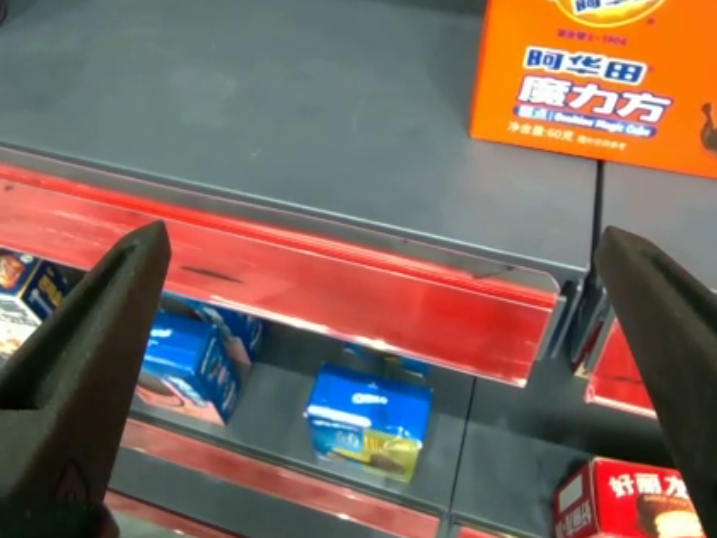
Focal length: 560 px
1. Is pixel (499, 265) nearer the camera than pixel (352, 76) is? Return a boolean.
true
2. How far are pixel (499, 265) and the orange box at (692, 55) from each other, in millimeters? No need to be exact.
around 89 mm
3. For this image, determine the depth of pixel (449, 279). I need it in millimeters. No need to be exact.
around 196 mm
4. I want to know how far the orange box at (692, 55) is from the camera. I need it in millimeters. No need to be exact.
around 176 mm
